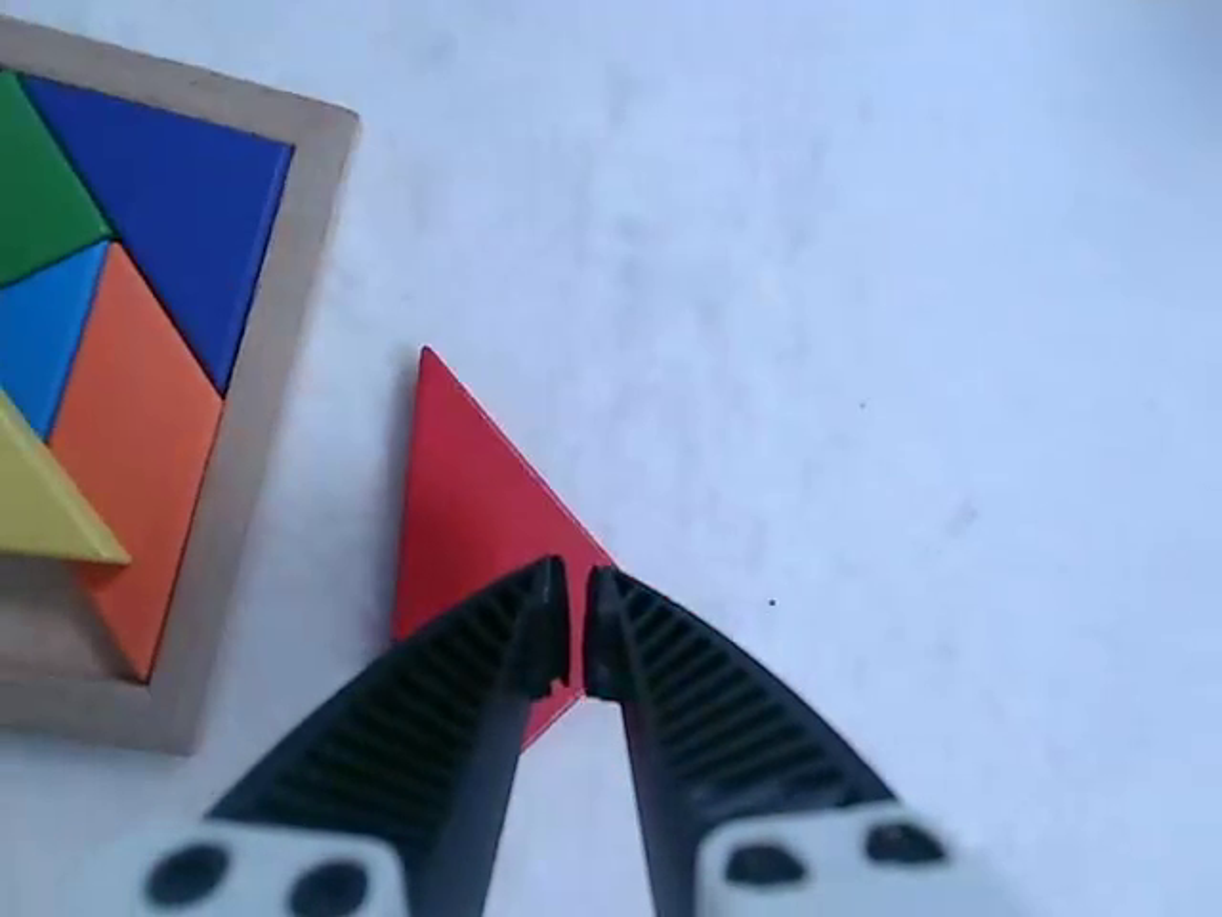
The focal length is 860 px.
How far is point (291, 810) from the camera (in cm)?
8.2
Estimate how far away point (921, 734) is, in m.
0.17
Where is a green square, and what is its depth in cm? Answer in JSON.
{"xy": [52, 218], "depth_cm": 15.0}
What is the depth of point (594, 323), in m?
0.18
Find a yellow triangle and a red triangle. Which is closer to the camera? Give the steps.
Yellow triangle: pixel (48, 520), depth ≈ 13.8 cm
Red triangle: pixel (482, 514), depth ≈ 15.8 cm
Depths: 13.8 < 15.8
Closer to the camera: yellow triangle
